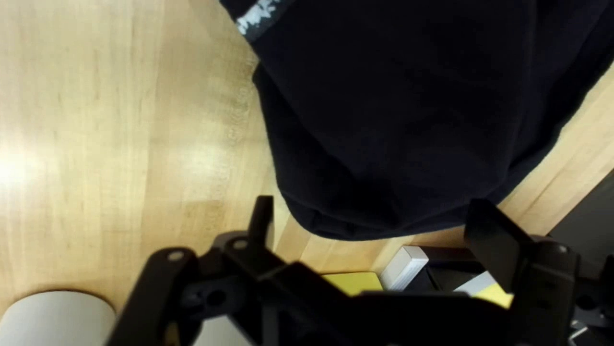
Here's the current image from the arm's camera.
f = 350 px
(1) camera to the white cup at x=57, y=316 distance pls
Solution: It's roughly 10.2 in from the lens.
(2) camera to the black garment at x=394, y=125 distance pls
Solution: It's roughly 7.4 in from the lens.
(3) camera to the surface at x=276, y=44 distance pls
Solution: It's roughly 6.2 in from the lens.
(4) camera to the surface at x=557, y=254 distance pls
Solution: It's roughly 4.4 in from the lens.
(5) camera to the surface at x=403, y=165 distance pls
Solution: It's roughly 7.7 in from the lens.
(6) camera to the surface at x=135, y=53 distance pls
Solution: It's roughly 7.3 in from the lens.
